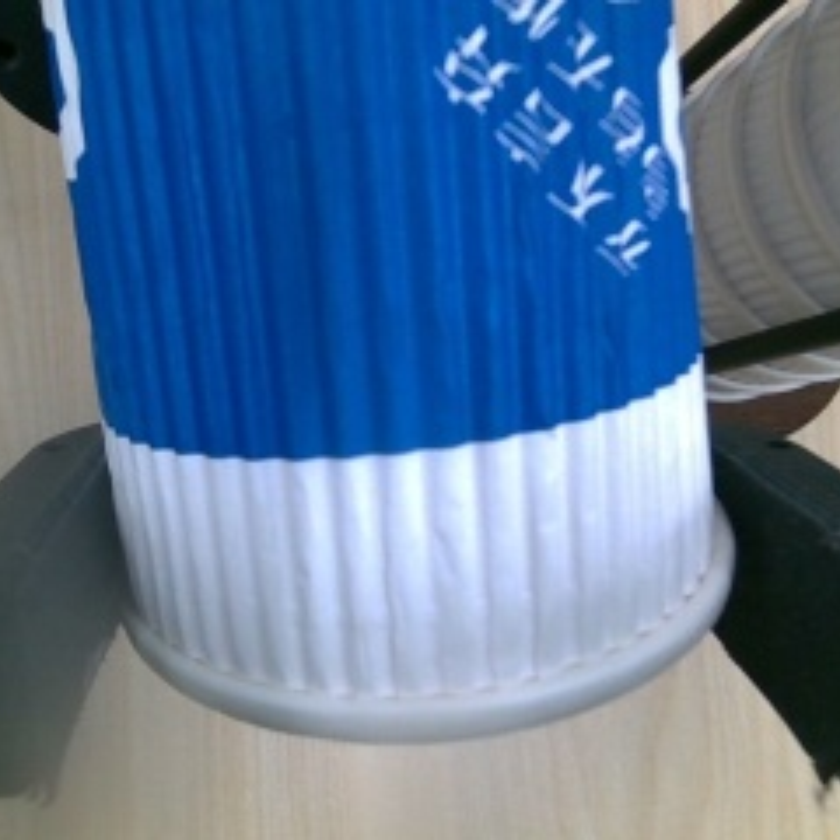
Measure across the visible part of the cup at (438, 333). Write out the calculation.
Physical span ≈ 5.1 cm
Edge pixels: (95, 370), (693, 307)
Span in the image = √((693 − 95)² + (370 − 307)²) = 601 px
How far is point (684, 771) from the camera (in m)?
0.215
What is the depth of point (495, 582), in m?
0.060
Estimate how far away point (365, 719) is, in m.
0.061
